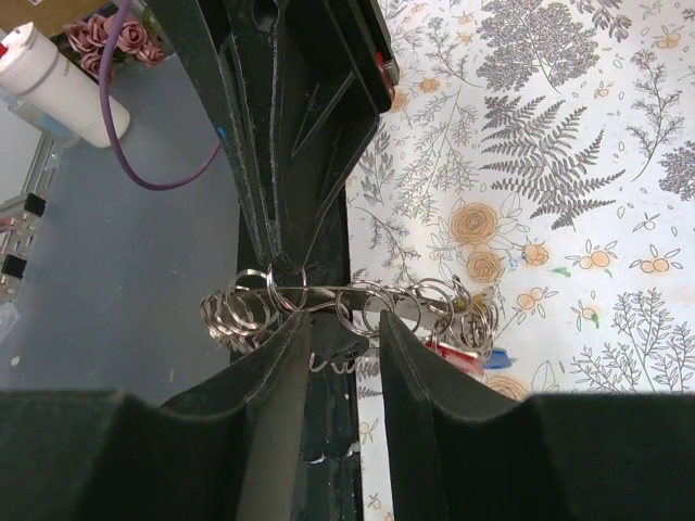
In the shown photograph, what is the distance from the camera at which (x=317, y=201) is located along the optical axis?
6.23 inches

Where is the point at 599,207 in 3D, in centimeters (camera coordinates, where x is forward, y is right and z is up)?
(32.4, 19.3, 4.4)

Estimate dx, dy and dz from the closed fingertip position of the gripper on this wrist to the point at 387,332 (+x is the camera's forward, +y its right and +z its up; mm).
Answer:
(-28, 12, 0)

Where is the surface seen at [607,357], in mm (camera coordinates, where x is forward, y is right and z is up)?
(282, 173, -62)

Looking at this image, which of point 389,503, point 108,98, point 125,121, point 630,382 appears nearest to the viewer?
point 630,382

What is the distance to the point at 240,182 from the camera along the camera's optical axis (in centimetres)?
14.2

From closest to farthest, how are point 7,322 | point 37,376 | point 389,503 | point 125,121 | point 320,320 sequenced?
point 320,320, point 389,503, point 37,376, point 7,322, point 125,121

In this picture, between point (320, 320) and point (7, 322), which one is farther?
point (7, 322)

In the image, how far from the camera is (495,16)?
446 millimetres

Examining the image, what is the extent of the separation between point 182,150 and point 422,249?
38.1cm

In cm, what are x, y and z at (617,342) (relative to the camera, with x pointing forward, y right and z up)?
(28.3, 18.1, -5.2)

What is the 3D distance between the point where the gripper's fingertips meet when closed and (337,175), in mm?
56

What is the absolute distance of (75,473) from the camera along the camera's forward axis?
30 millimetres

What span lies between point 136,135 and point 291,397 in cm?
66.0

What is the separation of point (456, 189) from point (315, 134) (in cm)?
25.3

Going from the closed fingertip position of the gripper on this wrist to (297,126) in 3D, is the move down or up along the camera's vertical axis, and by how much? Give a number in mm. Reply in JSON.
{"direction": "up", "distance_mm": 68}

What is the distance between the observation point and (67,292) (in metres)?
0.551

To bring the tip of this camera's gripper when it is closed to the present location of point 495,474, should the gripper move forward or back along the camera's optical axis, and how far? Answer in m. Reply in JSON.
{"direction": "back", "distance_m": 0.109}

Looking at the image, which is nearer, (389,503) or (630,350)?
(630,350)

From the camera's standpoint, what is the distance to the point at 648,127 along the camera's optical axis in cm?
33.3

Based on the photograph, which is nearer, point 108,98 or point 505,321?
point 505,321

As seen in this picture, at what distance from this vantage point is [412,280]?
14.21 inches

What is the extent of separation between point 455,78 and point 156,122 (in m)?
0.441

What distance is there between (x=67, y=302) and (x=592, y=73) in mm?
638

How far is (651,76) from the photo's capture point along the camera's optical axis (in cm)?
35.0

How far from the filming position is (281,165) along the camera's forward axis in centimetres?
13.9

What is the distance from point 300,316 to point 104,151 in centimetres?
66.4
